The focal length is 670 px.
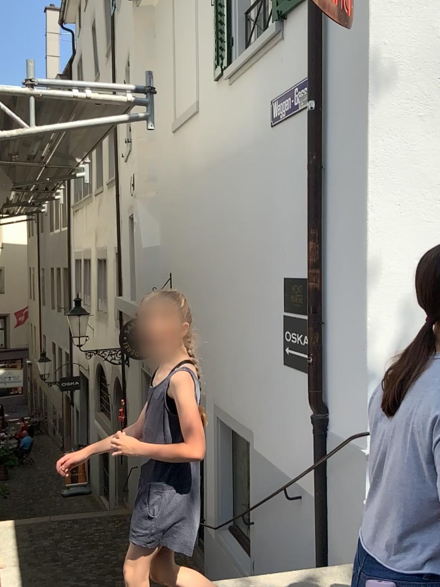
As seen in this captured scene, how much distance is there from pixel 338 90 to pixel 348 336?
61.2 inches

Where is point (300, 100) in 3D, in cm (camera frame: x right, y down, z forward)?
(59, -140, 487)

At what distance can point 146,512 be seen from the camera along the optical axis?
92.9 inches

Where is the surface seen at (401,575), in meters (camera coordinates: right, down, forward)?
(0.38, 0.58, 1.38)

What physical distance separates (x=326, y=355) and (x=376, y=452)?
3.04 m

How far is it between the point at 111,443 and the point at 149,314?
0.50 m

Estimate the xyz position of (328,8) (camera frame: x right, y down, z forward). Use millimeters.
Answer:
(659, -1718, 4050)

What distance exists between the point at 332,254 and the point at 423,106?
106cm

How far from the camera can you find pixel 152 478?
234 centimetres

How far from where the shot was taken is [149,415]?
236 centimetres

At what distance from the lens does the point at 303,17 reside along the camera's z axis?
4.84 metres

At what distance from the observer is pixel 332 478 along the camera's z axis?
4.47 m

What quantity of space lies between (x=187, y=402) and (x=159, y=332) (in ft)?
0.85

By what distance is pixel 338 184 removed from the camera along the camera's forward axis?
428 centimetres

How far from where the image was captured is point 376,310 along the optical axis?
4111 millimetres

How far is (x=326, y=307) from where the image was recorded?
4.46m

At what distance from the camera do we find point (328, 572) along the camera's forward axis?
128 inches
